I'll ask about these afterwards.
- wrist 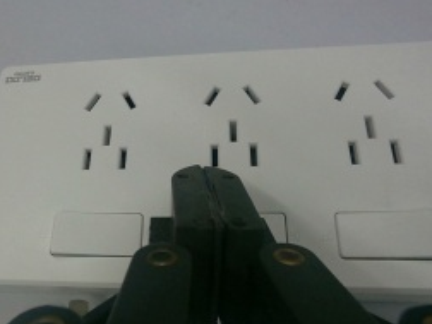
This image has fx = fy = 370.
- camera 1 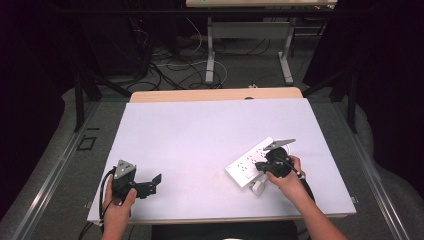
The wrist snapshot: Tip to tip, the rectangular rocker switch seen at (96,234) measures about 2.9cm.
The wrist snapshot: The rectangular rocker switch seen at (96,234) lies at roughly 11.9cm from the camera.
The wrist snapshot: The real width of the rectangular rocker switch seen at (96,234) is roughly 1.4cm.
